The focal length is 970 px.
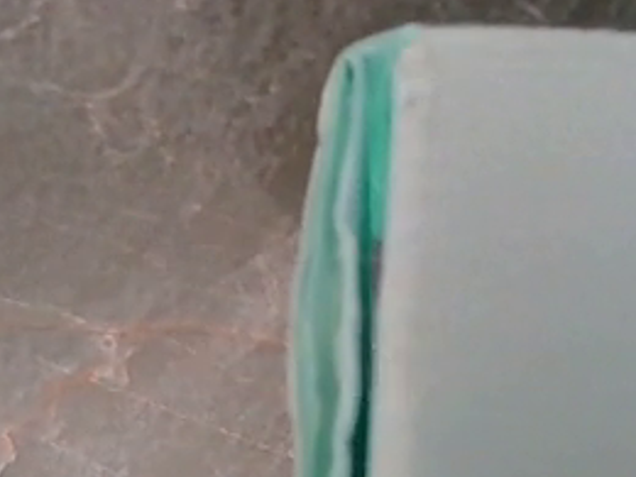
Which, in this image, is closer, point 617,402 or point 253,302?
point 617,402

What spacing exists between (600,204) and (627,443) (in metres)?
0.014

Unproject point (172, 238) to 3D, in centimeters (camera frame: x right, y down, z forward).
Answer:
(-1.3, 0.0, 9.0)

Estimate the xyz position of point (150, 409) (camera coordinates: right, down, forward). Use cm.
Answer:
(-1.9, 2.0, 11.2)

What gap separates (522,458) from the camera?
0.053 m

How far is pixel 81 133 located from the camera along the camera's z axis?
0.269 ft

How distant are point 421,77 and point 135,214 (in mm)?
36

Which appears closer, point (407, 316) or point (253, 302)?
point (407, 316)

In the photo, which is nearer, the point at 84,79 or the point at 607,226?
the point at 607,226

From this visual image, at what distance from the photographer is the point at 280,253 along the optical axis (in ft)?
0.296

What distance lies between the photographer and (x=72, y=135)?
0.082 metres

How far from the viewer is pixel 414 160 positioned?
6.1 cm

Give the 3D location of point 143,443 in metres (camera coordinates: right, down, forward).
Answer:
(-0.021, 0.025, 0.117)

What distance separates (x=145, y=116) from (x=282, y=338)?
3.0 centimetres

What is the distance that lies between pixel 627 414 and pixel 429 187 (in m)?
0.018

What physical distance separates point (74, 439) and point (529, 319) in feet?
0.256

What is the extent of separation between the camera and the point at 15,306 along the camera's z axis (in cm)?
10.1

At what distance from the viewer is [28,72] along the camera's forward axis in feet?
0.256

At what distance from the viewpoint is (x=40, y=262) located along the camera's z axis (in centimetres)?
9.5

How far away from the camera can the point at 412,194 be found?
0.196ft
